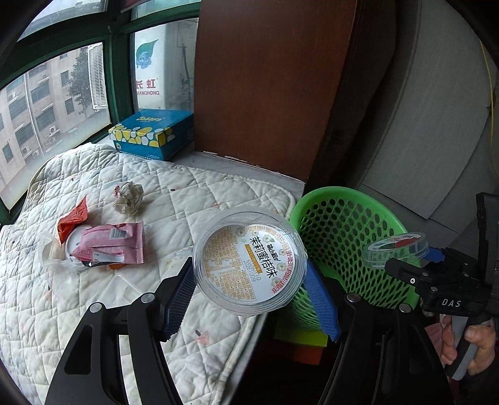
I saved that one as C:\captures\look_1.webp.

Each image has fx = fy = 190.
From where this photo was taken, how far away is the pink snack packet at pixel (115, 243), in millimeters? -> 229 millimeters
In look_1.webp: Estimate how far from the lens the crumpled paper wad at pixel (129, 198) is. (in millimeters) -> 297 millimeters
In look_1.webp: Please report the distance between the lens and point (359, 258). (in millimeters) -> 396 millimeters
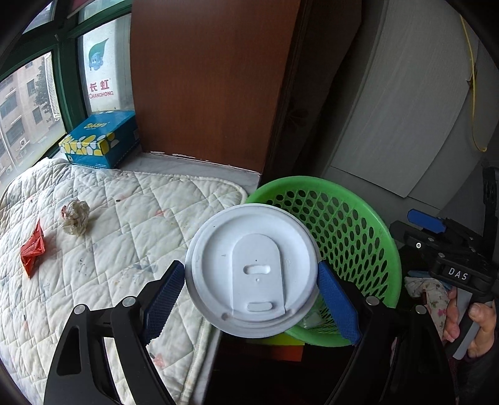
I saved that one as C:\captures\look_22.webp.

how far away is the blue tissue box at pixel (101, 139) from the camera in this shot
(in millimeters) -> 293 millimeters
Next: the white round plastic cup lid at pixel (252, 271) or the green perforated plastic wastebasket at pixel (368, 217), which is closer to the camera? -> The white round plastic cup lid
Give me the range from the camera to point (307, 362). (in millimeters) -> 385 millimeters
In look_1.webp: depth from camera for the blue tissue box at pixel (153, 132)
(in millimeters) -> 370 millimeters
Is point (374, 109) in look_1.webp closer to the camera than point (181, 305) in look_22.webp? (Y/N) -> N
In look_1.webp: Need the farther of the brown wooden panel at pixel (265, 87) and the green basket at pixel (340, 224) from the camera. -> The green basket
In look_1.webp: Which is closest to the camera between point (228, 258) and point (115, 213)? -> Point (228, 258)
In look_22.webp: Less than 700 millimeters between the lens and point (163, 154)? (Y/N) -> Y
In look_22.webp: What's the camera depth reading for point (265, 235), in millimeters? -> 118 millimeters
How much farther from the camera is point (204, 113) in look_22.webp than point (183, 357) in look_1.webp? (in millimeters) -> 136 millimeters
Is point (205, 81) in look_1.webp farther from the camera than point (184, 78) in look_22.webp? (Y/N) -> Y
